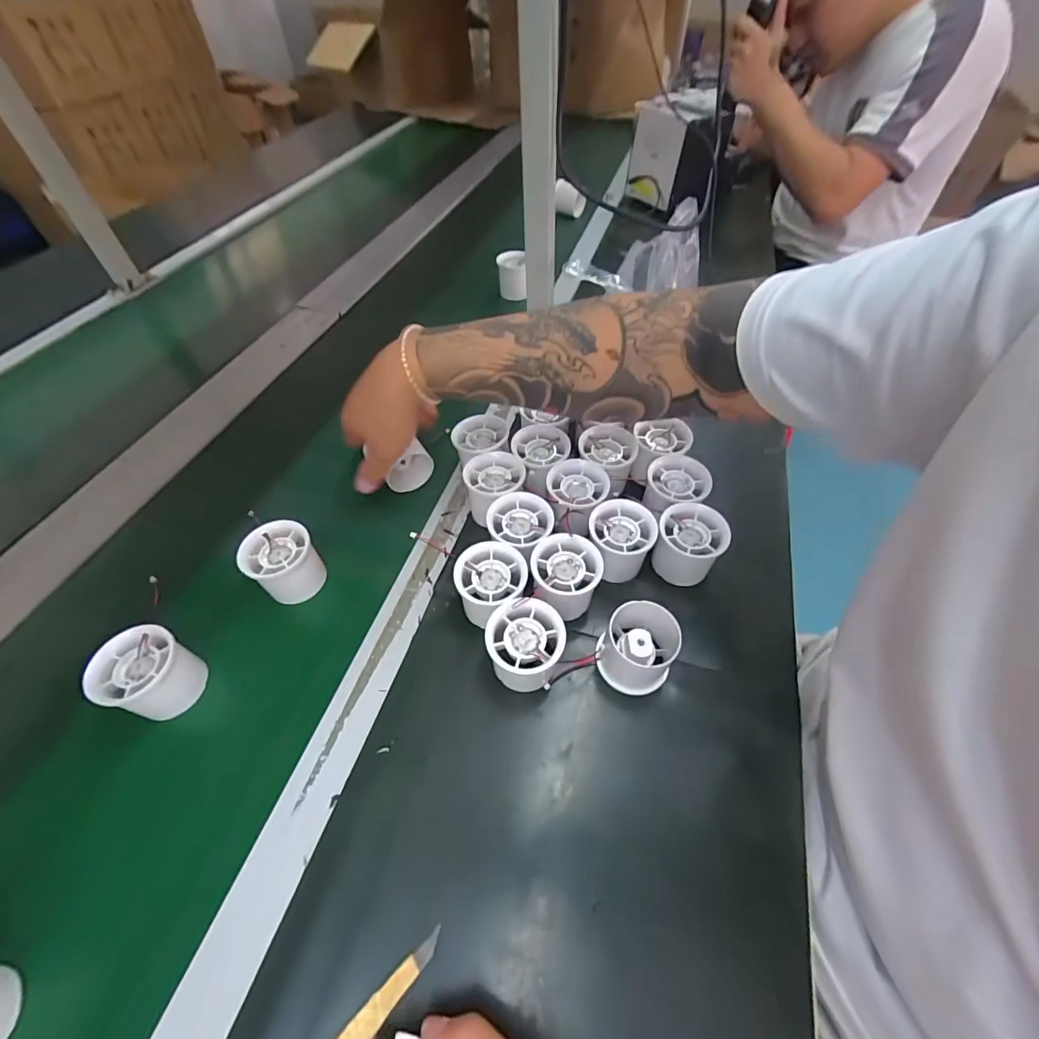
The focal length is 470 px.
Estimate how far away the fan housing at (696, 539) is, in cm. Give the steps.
Opposite edges: (690, 502), (690, 587)
Real size ≈ 7.5 cm
Size in pixels = 587 − 502 = 85 px
Depth = focal length × real size / size in pixels = 470 × 7.5 / 85 = 41.5 cm
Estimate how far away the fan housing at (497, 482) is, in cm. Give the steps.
Opposite edges: (520, 459), (470, 511)
Real size ≈ 6.9 cm
Size in pixels = √((520 − 470)² + (511 − 459)²) = 72 px
Depth = focal length × real size / size in pixels = 470 × 6.9 / 72 = 45.0 cm
